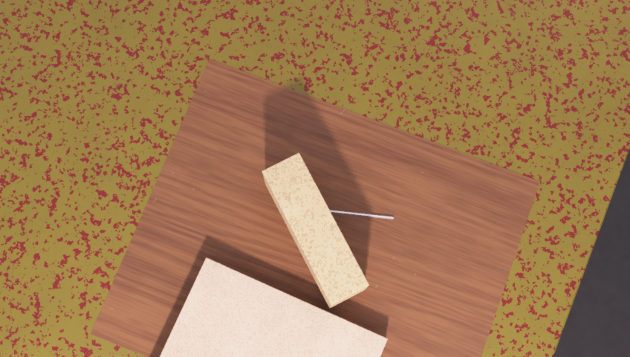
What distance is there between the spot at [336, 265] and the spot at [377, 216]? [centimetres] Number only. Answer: 12.1
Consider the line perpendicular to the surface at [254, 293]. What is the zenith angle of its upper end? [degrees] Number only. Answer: 0
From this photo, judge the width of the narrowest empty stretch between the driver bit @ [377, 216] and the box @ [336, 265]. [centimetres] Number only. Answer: 0.4
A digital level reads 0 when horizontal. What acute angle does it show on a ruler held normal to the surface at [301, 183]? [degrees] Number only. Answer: 90
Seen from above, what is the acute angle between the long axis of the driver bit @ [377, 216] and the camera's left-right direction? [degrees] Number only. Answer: 6
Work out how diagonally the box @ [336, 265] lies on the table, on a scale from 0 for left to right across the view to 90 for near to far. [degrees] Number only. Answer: 62
